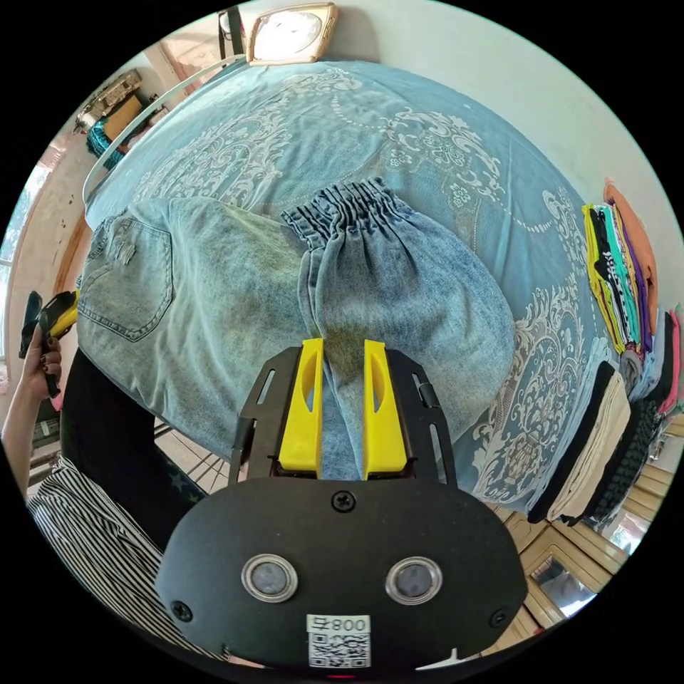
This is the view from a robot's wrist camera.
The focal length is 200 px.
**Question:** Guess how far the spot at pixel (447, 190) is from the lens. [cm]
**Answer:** Close to 23 centimeters.

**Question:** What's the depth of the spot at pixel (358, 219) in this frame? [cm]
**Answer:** Around 19 centimeters.

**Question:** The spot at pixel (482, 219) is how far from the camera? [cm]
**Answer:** It's 23 centimeters away.

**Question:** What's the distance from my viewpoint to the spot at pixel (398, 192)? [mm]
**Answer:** Estimated at 228 millimeters.

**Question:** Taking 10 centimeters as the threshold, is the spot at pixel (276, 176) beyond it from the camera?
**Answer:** yep

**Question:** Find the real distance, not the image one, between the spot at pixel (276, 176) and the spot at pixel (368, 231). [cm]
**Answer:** Best guess: 16 centimeters.

